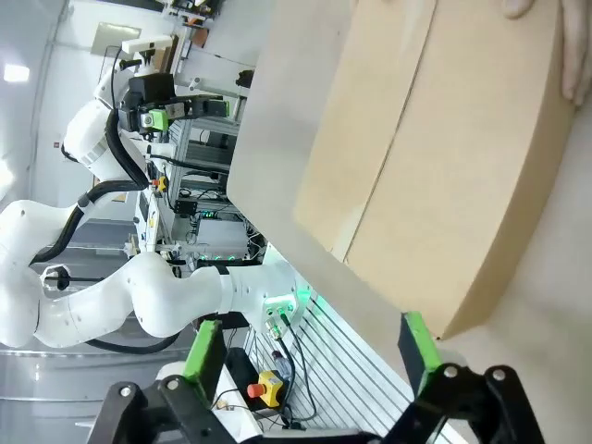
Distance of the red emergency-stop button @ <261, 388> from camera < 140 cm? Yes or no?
Yes
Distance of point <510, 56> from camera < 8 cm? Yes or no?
No
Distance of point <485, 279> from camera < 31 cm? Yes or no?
Yes
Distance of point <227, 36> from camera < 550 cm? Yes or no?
Yes
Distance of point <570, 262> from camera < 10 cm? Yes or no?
No
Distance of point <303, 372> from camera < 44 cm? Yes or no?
No
